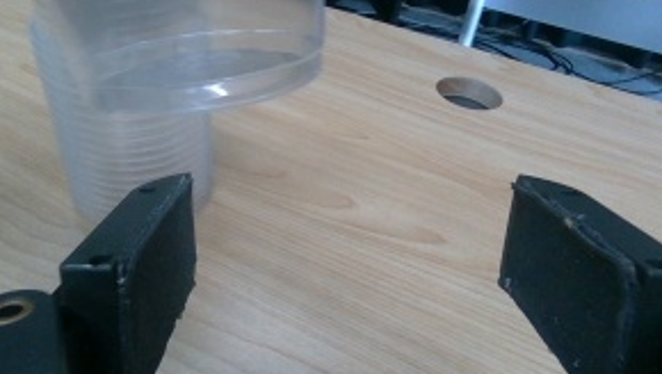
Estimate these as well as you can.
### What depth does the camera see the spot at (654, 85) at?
180.8 cm

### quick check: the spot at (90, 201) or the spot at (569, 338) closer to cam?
the spot at (569, 338)

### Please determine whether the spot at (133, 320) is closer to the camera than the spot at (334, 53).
yes

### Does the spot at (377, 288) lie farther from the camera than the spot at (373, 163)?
no

